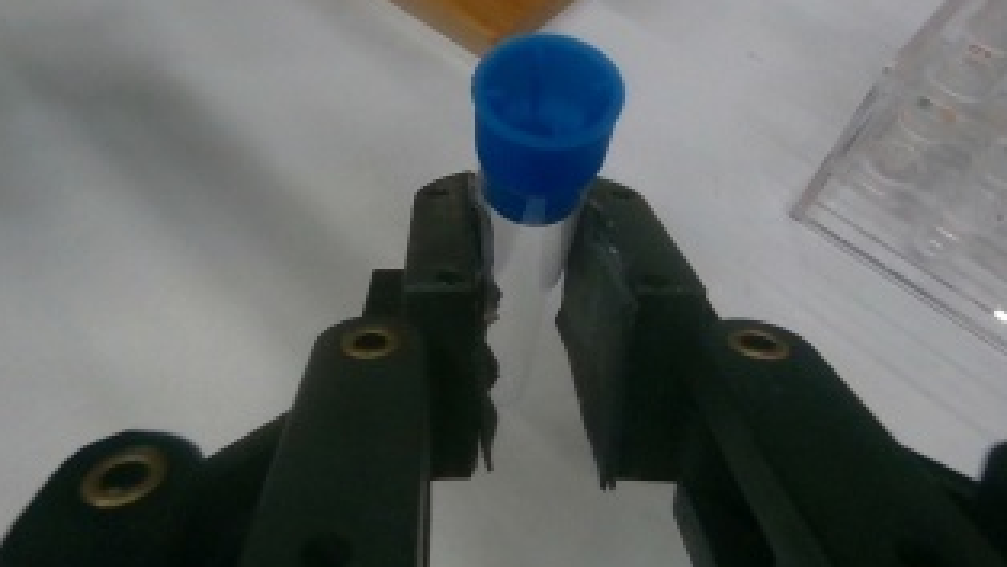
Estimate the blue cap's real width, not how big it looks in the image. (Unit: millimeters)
14 mm.
